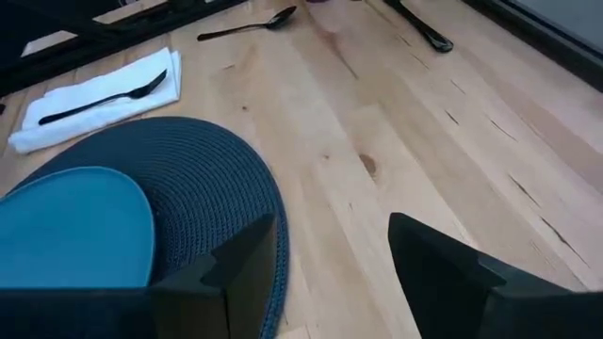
Which side of the dark utensil near (143, 90) is the inner side, facing the dark metal spoon near (443, 45), in the image, left or right?
Answer:
Right
Suppose I mirror this picture across its vertical axis. Would the dark utensil near (143, 90) then appear on the left or right?
Answer:
Right
